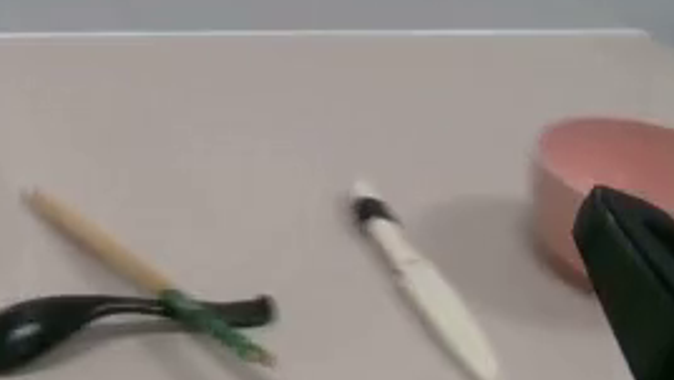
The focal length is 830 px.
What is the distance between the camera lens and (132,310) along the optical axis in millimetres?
408

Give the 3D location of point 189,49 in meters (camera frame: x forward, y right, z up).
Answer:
(0.821, -0.148, 0.139)

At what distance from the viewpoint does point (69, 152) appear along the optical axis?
59.7 cm

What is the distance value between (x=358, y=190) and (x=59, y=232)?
20.7 cm

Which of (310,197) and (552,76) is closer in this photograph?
(310,197)

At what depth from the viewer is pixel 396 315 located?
0.47 meters

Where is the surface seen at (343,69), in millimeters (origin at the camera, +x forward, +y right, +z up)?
(822, 2, 115)

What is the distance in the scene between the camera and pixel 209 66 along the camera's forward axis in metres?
0.79

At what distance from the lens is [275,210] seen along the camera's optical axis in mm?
561

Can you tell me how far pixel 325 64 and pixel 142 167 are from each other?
0.954 ft

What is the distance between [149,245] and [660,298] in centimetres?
41.9

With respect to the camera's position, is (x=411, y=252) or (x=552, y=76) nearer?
(x=411, y=252)

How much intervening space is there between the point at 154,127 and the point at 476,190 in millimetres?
254

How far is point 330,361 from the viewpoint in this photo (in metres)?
0.43

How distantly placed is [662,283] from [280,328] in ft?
1.14

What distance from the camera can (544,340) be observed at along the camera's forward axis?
473mm

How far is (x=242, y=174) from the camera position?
23.85 inches

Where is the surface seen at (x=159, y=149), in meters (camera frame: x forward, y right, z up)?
(0.622, -0.136, 0.031)

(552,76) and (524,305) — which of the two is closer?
(524,305)

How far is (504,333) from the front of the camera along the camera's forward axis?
472 millimetres

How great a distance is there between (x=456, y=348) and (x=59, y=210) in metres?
0.26
